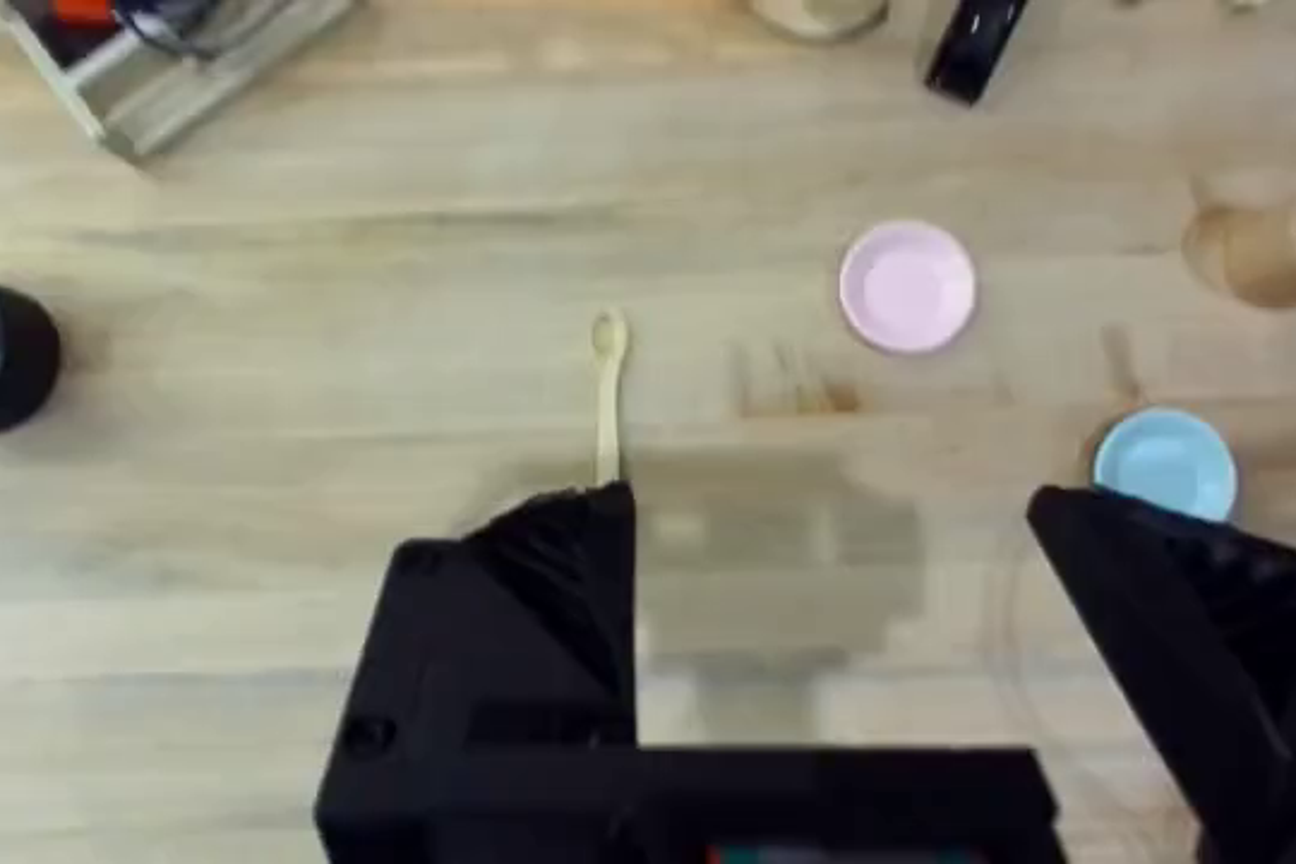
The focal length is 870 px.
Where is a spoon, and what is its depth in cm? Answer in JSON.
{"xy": [608, 397], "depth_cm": 52.5}
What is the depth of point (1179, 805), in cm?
49.6
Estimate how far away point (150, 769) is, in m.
0.51
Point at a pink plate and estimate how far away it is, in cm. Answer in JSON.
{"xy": [908, 286], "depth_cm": 52.1}
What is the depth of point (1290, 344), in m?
0.52
